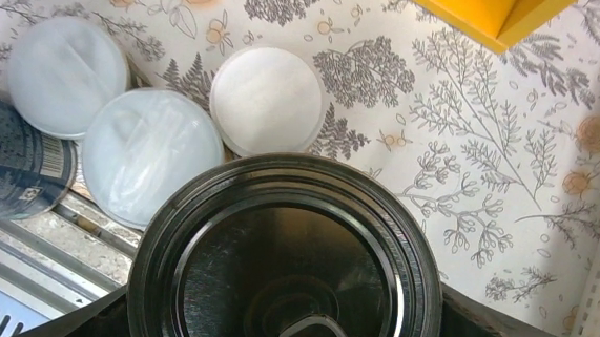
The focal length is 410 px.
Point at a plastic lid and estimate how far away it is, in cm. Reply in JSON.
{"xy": [67, 69], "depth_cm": 23.1}
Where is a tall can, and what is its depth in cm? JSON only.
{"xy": [8, 170], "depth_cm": 22.7}
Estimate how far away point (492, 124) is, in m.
0.307
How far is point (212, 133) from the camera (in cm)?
21.9
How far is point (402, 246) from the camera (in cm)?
10.6
